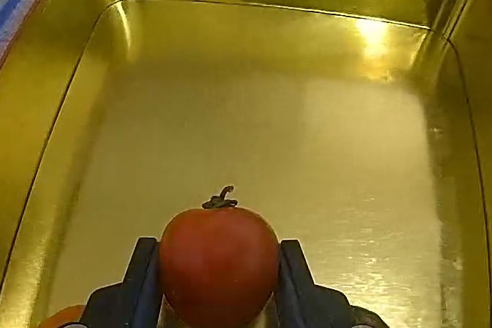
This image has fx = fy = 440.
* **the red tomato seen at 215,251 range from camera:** 10.2 centimeters
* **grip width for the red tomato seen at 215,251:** 3.3 centimeters
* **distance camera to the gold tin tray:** 18.2 centimeters
